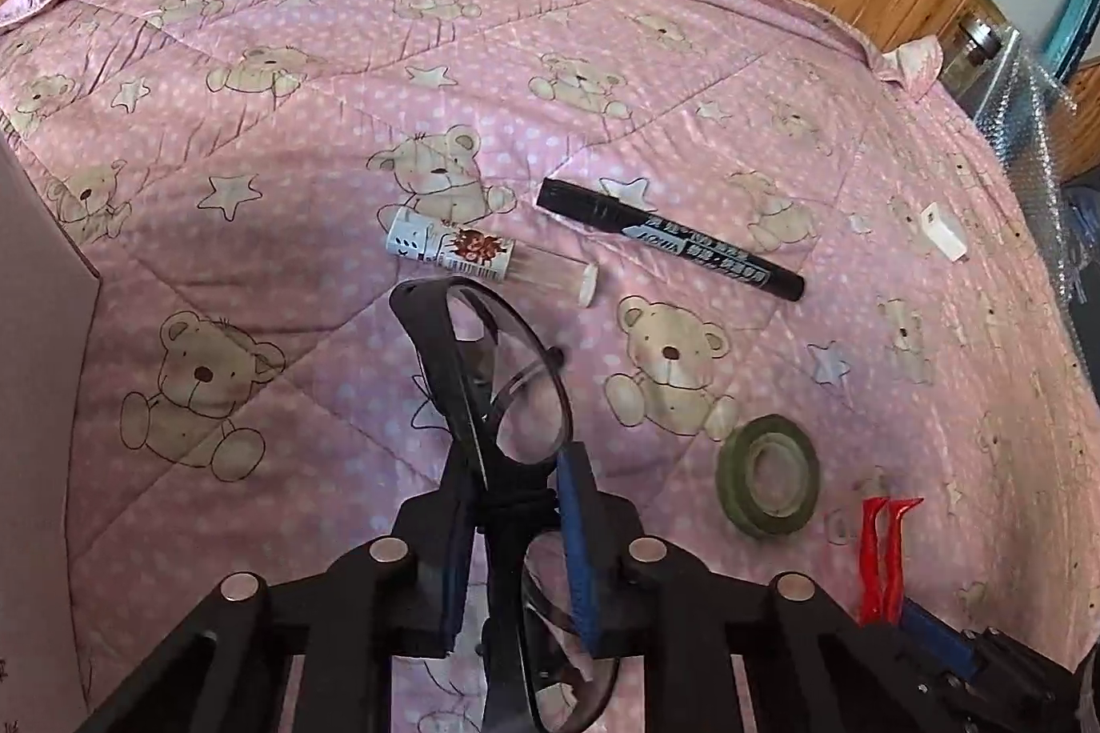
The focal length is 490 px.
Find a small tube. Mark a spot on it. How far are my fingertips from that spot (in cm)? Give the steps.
Where the fingertips would meet: pixel (514, 457), depth ≈ 13.1 cm
Small tube: pixel (465, 250), depth ≈ 17.9 cm
Ahead = object depth - fingertip depth = 17.9 - 13.1 = 4.8 cm
Right of the fingertips ≈ -1.8 cm
Down from the fingertips ≈ -6.4 cm
Total distance = √(ahead² + right² + down²) = √(4.8² + (-1.8)² + (-6.4)²) = 8.2 cm
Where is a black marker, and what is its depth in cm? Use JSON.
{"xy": [589, 206], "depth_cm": 19.9}
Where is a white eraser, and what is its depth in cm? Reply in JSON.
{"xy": [931, 225], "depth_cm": 28.6}
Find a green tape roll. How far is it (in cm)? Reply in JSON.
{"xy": [762, 514], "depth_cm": 15.4}
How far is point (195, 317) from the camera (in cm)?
15.2
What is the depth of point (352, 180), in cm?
19.0
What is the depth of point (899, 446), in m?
0.189
